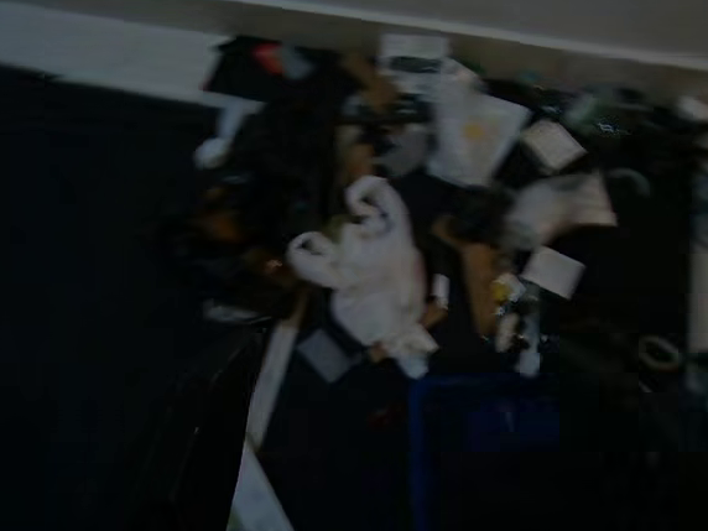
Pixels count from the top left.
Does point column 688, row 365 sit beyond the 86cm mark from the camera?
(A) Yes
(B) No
B
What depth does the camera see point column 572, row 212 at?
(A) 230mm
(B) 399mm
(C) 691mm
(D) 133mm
C
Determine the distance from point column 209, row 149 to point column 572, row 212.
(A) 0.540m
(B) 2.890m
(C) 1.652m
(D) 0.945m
A
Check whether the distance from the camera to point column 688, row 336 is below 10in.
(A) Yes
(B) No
B
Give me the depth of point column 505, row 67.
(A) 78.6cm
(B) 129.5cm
A
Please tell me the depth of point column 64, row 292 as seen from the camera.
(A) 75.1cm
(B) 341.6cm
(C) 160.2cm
A
